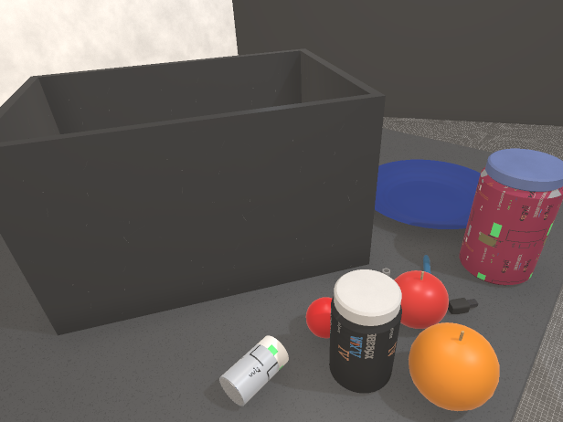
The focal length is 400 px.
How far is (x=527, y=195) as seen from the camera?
0.405 meters

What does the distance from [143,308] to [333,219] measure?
0.243 m

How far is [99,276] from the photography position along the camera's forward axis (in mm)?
421

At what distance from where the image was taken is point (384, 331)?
31.5cm

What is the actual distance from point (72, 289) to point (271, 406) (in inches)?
9.47

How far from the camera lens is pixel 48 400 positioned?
0.377 meters

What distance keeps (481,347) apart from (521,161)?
0.222m

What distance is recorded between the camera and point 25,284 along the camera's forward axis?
0.523 metres

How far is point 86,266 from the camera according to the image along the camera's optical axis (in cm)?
41.1

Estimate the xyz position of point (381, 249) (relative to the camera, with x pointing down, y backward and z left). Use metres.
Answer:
(0.054, -0.544, -0.138)

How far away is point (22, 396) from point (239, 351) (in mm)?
211

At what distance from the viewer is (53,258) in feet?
1.302

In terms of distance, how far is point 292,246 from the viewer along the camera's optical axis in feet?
1.541

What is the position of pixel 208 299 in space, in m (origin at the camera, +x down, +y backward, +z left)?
(0.107, -0.477, 0.087)

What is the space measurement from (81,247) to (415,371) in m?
0.336

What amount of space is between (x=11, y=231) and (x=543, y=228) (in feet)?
1.756

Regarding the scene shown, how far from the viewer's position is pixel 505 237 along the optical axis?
17.10 inches

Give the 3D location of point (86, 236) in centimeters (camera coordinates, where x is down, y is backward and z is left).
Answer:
(2.5, -39.4, 19.1)
